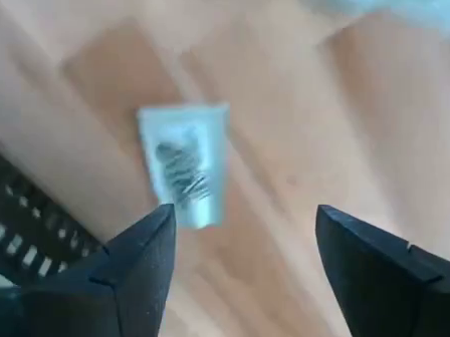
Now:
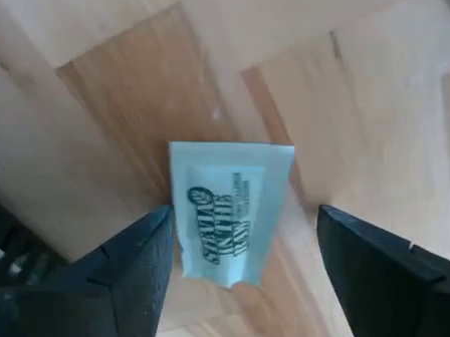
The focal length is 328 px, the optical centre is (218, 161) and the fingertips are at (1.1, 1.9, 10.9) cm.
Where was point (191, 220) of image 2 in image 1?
[162, 172]
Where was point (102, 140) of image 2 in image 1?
[90, 115]
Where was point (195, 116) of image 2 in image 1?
[152, 89]
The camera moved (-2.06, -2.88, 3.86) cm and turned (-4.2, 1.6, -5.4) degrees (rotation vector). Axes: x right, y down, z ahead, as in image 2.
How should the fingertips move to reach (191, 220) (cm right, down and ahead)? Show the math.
In image 1: (162, 172)
Lens distortion: small
Without the rotation = (162, 172) rotated by (4.2, -1.6, 5.4) degrees = (153, 142)
Parallax in y = 142 - 220 = -78 px
Pixels from centre = 142 - 161 = -19 px
Depth = (focal length · move down - pixels from centre · move ahead) / parallax = (328 · (-2.88) - (-19) · 3.86) / (-78) = (-944.64 - (-73.34)) / (-78) = -871.3 / (-78) = 11.2 cm
Right of the camera = (x - centre x) · depth / focal length = (191 - 218) · 11.2 / 328 = -0.9 cm
Down from the camera = (y - centre y) · depth / focal length = (220 - 161) · 11.2 / 328 = 2.0 cm
From the fingertips = (right, down, depth) - fingertips = (-0.9, 2.0, 11.2) - (1.1, 1.9, 10.9) = (-2.0, 0.1, 0.3) cm
If I closed now, would that point be between the fingertips? yes
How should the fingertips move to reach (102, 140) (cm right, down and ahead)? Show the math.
In image 1: (90, 115)
Lens distortion: small
Without the rotation = (90, 115) rotated by (4.2, -1.6, 5.4) degrees = (84, 77)
Parallax in y = 77 - 140 = -63 px
Pixels from centre = 77 - 161 = -84 px
Depth = (focal length · move down - pixels from centre · move ahead) / parallax = (328 · (-2.88) - (-84) · 3.86) / (-63) = (-944.64 - (-324.24)) / (-63) = -620.4 / (-63) = 9.8 cm
Right of the camera = (x - centre x) · depth / focal length = (102 - 218) · 9.8 / 328 = -3.5 cm
Down from the camera = (y - centre y) · depth / focal length = (140 - 161) · 9.8 / 328 = -0.6 cm
From the fingertips = (right, down, depth) - fingertips = (-3.5, -0.6, 9.8) - (1.1, 1.9, 10.9) = (-4.6, -2.5, -1.1) cm
If I closed now, would that point be between the fingertips? no
